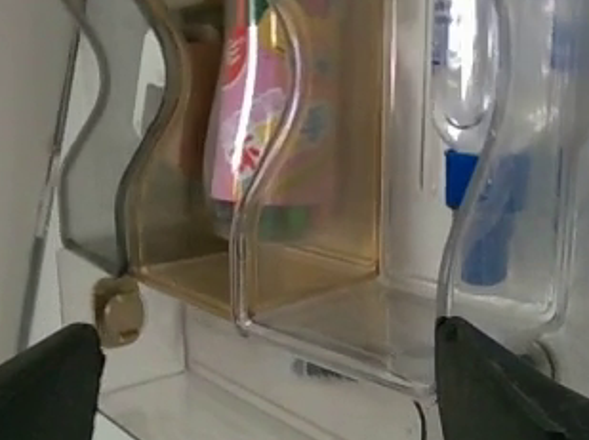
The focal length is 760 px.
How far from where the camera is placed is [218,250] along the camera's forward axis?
313 mm

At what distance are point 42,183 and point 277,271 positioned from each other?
0.370m

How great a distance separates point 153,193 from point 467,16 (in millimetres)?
142

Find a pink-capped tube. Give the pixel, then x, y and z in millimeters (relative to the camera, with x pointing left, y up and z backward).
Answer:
(262, 100), at (11, 40, -255)

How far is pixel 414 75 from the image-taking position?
0.259m

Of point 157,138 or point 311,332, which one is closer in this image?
point 311,332

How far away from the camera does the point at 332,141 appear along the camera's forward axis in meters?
0.258

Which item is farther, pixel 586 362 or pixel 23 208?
pixel 23 208

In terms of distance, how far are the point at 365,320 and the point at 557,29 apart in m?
0.111

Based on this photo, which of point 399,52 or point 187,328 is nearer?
point 399,52

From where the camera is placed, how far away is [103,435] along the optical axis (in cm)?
51.4

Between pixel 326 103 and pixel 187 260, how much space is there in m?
0.094

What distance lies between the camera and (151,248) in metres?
0.299

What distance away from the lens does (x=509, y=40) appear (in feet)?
0.660

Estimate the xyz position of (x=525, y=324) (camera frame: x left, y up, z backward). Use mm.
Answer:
(-69, -31, -223)

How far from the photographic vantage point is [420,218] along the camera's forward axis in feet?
0.855

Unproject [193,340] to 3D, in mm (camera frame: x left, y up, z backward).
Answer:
(53, -63, -397)

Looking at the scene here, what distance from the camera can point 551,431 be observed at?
0.286ft
